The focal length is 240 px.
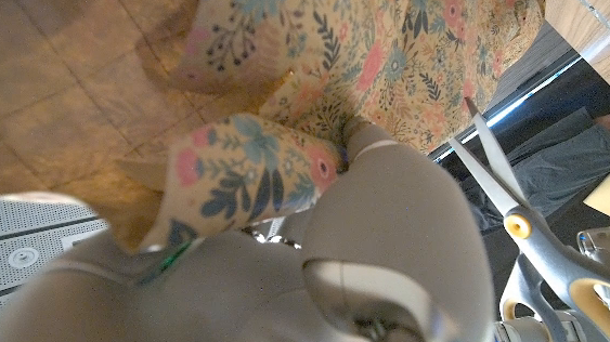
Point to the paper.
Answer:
(327, 45)

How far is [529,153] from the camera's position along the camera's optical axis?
1.046 metres

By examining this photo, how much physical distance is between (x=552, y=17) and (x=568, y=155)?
0.676 metres

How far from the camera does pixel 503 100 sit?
148.0 cm

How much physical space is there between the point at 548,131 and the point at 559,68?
56.3 cm

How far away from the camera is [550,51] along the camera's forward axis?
1.298m

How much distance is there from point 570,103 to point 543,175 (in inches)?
22.81

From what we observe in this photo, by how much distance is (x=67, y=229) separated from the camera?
1.119 m

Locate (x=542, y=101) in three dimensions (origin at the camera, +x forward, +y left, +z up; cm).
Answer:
(131.6, -136.0, 36.8)

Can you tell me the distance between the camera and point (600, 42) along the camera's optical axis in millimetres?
399

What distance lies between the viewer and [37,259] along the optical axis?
1020 mm

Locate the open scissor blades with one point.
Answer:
(489, 155)

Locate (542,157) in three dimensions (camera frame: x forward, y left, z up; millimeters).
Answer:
(952, -995, 52)

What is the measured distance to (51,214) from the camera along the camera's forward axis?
3.667ft

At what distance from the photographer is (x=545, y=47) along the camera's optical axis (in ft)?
4.306
